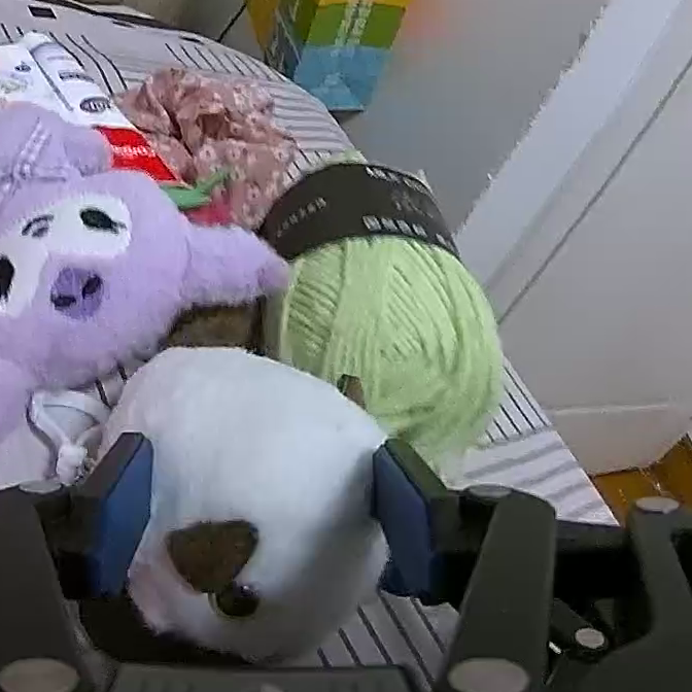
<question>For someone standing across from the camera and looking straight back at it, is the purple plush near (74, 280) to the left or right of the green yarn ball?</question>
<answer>Right</answer>
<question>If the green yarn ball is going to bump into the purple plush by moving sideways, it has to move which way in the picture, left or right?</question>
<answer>Left</answer>
